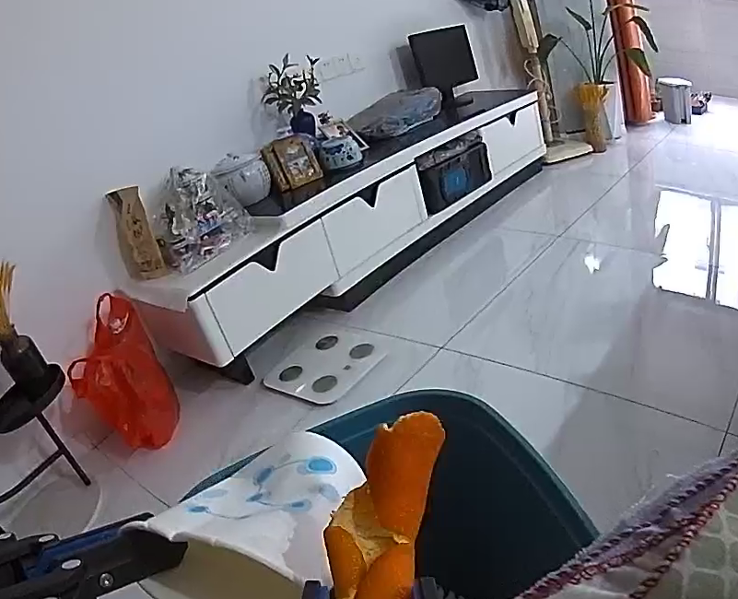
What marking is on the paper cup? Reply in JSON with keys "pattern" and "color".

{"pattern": "floral dots and stems", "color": "blue"}

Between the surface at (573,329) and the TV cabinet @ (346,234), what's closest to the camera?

surface at (573,329)

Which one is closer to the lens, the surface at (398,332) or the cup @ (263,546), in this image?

cup @ (263,546)

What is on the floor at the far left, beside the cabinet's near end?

A red plastic bag

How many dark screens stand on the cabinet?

One

